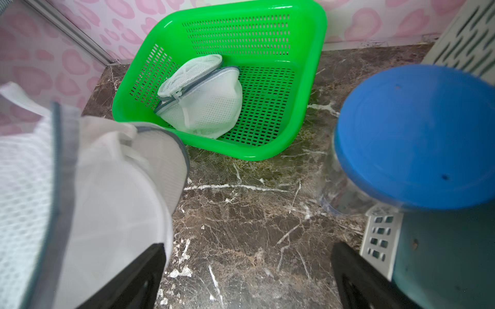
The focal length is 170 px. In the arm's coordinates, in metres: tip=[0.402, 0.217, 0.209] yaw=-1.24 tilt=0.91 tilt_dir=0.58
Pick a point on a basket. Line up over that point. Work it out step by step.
Basket: at (267, 36)
Where the gripper would land: (285, 242)
Error right in the image ≈ 0.002 m
Error up in the image ≈ 0.343 m
Image right, in the arm's axes = (cos(yaw), sin(yaw)) = (cos(-1.24), sin(-1.24)) = (0.325, -0.946)
Image up, in the arm's axes = (-sin(yaw), cos(yaw)) = (0.946, 0.325)
Move = error right × image right + error up × image up = 0.002 × (0.325, -0.946) + 0.343 × (0.946, 0.325) = (0.325, 0.110) m
Goal = tip + move = (0.402, 0.217) + (0.325, 0.110) = (0.727, 0.327) m
Length of the move = √(0.325² + 0.110²) = 0.343 m
Lined up before moving (within 0.02 m)? 0.343 ≥ 0.02, so no
